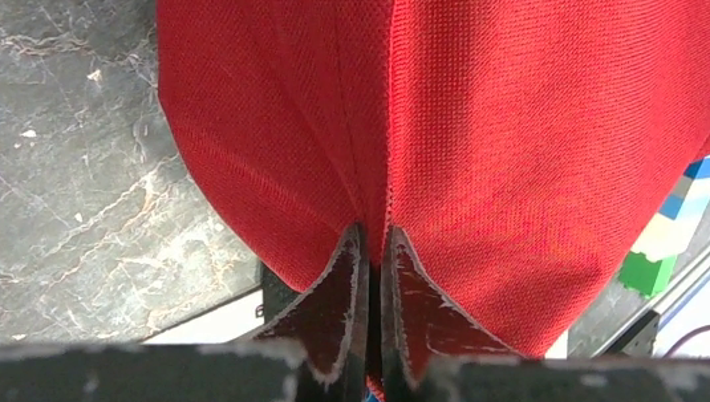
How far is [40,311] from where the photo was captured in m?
0.203

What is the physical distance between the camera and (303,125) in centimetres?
14.8

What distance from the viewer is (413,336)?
0.080m

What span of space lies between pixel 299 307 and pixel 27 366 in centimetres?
6.0

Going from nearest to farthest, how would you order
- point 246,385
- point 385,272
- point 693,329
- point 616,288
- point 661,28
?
point 246,385, point 385,272, point 661,28, point 616,288, point 693,329

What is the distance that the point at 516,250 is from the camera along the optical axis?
0.196 metres

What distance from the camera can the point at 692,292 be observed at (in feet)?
2.285

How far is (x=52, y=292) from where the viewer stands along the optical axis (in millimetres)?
203

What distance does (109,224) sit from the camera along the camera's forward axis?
0.207 m

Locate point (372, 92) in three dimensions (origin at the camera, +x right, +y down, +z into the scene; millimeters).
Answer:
(4, -23, 121)

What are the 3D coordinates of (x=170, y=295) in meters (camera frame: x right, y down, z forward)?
(-0.072, 0.037, 0.233)

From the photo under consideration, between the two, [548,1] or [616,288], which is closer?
[548,1]

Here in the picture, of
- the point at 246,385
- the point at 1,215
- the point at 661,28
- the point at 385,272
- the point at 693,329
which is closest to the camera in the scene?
the point at 246,385

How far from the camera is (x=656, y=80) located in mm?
212

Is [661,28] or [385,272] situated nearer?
[385,272]

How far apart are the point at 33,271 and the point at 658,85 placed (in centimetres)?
23.6

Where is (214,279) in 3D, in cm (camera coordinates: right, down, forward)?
(-5.8, 3.2, 24.3)

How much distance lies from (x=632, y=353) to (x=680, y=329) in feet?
0.580

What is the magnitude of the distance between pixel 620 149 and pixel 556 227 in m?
0.040

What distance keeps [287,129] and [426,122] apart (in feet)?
0.128

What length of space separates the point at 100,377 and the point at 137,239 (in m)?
0.192

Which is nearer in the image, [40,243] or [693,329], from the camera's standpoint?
[40,243]

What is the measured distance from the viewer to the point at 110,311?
8.65 inches
